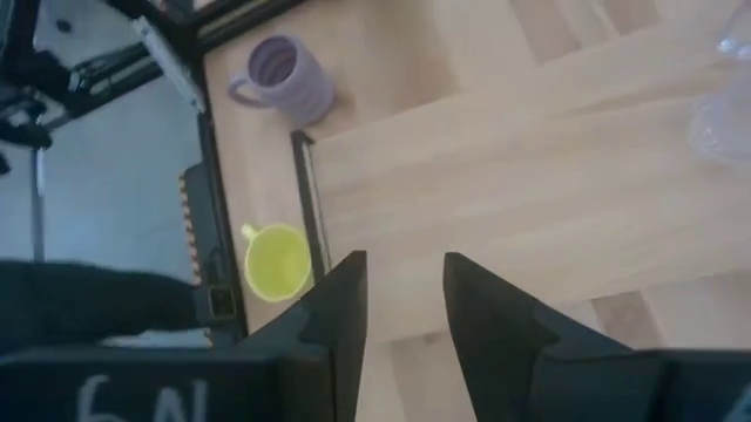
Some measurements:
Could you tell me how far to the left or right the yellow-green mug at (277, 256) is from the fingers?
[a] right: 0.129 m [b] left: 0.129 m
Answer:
b
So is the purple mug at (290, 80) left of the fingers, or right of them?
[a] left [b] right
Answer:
a
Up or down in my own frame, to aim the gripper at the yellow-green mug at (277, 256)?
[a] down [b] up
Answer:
a
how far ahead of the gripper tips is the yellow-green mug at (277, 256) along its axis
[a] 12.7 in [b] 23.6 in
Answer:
a
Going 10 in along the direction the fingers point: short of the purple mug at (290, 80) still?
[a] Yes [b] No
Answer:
a
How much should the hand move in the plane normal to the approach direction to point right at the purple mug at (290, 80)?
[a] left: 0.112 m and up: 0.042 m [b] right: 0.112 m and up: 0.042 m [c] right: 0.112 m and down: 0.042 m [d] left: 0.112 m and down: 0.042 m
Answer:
a
